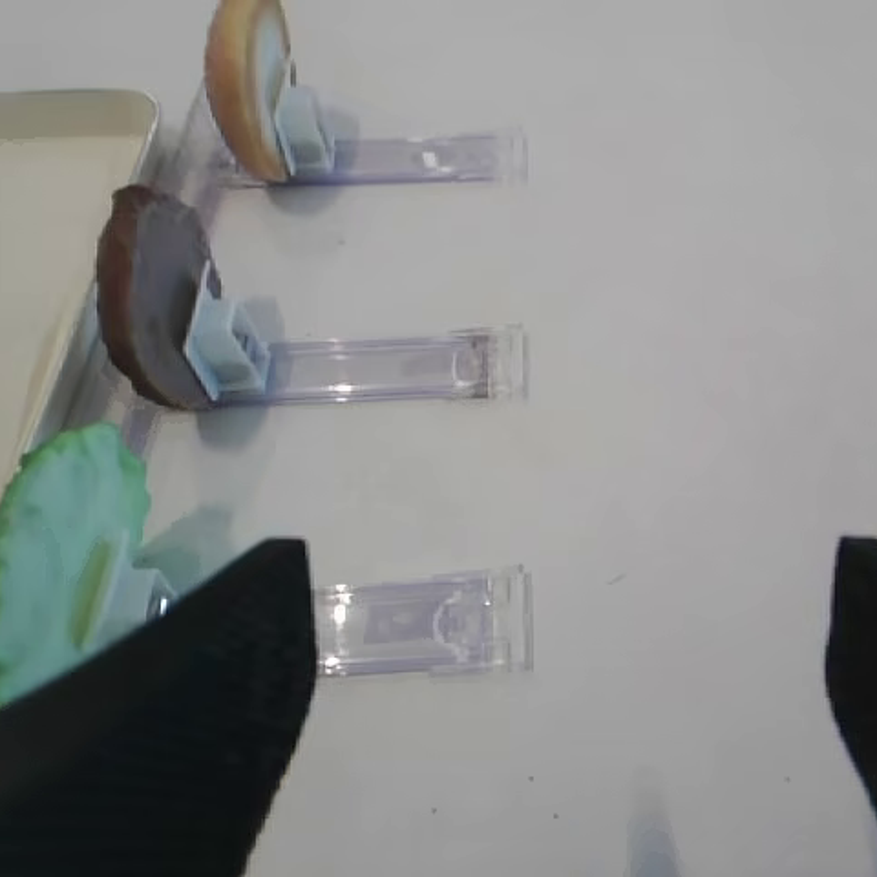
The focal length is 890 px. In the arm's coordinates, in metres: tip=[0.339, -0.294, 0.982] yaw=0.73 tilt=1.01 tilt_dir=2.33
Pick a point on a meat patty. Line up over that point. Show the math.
Meat patty: at (150, 295)
Where the gripper would land: (588, 867)
Offset right in the image: about -0.166 m
Offset up in the image: about 0.186 m
Image right, in the arm's axes = (cos(yaw), sin(yaw)) = (cos(0.73), sin(0.73)) = (0.745, 0.667)
Image up, in the arm's axes = (-sin(yaw), cos(yaw)) = (-0.667, 0.745)
Move = offset right * image right + offset up * image up = -0.166 * (0.745, 0.667) + 0.186 * (-0.667, 0.745) = (-0.248, 0.028) m
New position = tip + move = (0.339, -0.294) + (-0.248, 0.028) = (0.091, -0.266) m
Length of the move = sqrt((-0.248)^2 + 0.028^2) = 0.250 m
Already lined up (within 0.02 m)? 0.250 >= 0.02, so no
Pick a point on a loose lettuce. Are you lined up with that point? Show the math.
Loose lettuce: at (57, 550)
Where the gripper would land: (588, 867)
Offset right in the image: about -0.161 m
Offset up in the image: about 0.075 m
Image right, in the arm's axes = (cos(yaw), sin(yaw)) = (cos(0.73), sin(0.73)) = (0.745, 0.667)
Image up, in the arm's axes = (-sin(yaw), cos(yaw)) = (-0.667, 0.745)
Move = offset right * image right + offset up * image up = -0.161 * (0.745, 0.667) + 0.075 * (-0.667, 0.745) = (-0.170, -0.052) m
New position = tip + move = (0.339, -0.294) + (-0.170, -0.052) = (0.169, -0.346) m
Length of the move = sqrt((-0.170)^2 + (-0.052)^2) = 0.178 m
Lined up (within 0.02 m)? 0.178 >= 0.02, so no
